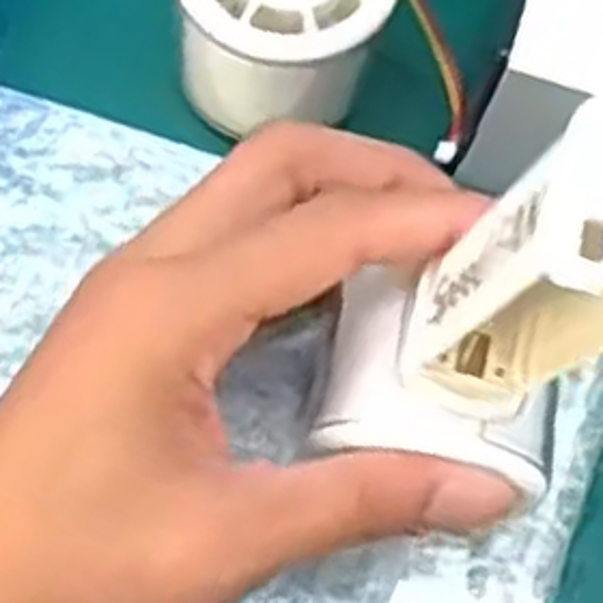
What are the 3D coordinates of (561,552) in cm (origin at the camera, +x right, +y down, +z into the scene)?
(6.6, 6.4, 35.5)

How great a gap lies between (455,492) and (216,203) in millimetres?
84

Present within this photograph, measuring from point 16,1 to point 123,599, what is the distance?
0.187m

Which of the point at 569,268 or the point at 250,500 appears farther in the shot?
the point at 250,500

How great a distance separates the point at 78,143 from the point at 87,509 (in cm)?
13.5

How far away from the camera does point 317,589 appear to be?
343 mm

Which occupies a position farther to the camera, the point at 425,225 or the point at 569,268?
the point at 425,225

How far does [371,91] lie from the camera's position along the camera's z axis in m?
0.394

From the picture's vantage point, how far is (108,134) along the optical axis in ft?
1.253

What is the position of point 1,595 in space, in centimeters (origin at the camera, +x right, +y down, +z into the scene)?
(-6.3, 6.1, 28.3)

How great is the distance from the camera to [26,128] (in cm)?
37.9

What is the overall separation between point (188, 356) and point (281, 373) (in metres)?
0.081

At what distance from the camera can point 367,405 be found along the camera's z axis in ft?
1.025

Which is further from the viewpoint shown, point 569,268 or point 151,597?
point 151,597

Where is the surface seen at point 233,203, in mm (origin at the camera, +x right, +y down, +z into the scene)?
(-16, -22, 311)

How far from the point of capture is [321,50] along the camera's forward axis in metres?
0.340

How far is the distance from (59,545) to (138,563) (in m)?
0.017

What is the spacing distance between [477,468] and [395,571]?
0.057 m

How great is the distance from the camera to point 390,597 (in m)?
0.347

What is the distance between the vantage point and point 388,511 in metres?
0.298

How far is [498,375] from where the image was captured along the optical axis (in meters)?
0.307
